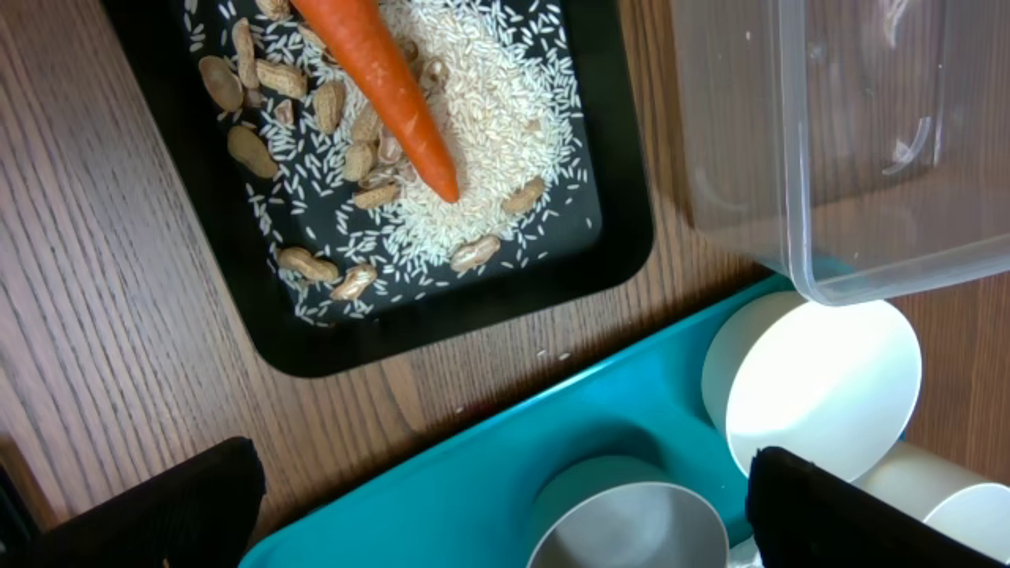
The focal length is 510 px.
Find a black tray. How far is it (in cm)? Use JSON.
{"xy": [614, 237], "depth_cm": 26.6}
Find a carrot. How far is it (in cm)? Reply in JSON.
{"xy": [387, 87], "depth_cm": 20.8}
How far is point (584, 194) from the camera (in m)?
0.27
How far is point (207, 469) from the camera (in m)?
0.08
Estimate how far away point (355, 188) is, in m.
0.24
